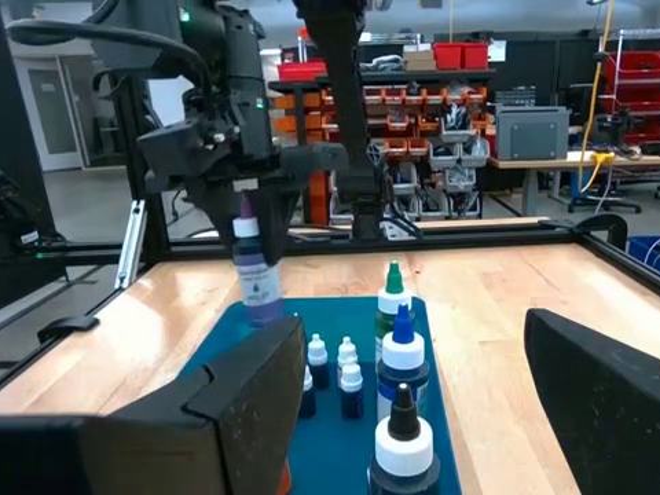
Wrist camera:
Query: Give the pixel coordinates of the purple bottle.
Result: (252, 268)
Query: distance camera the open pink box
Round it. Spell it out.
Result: not in this picture
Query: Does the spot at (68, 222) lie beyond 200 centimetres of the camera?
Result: yes
